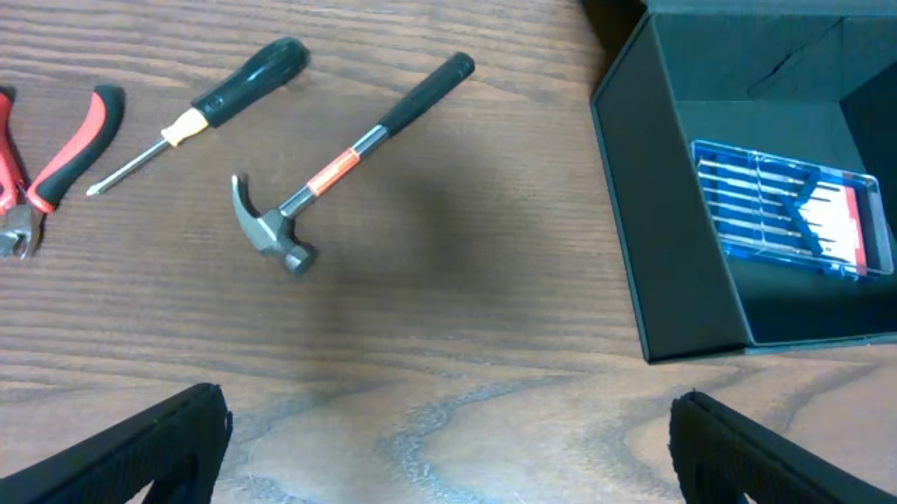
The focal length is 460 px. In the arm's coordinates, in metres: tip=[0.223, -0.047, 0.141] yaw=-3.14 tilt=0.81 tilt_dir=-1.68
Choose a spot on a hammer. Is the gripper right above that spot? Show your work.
Hammer: at (269, 230)
Where the gripper would land: (413, 414)
Gap right in the picture: about -0.082 m
Gap up in the picture: about 0.093 m
Picture right, in the arm's axes = (cos(yaw), sin(yaw)) = (cos(-3.14), sin(-3.14)) = (-1.000, -0.002)
Picture up, in the arm's axes = (-sin(yaw), cos(yaw)) = (0.002, -1.000)
Move = gap right * picture right + gap up * picture up = -0.082 * (-1.000, -0.002) + 0.093 * (0.002, -1.000) = (0.082, -0.093) m
New position = tip + move = (0.223, -0.047) + (0.082, -0.093) = (0.305, -0.140) m
Distance to move = sqrt(0.082^2 + (-0.093)^2) = 0.124 m
Lined up (within 0.02 m)? 0.124 >= 0.02, so no
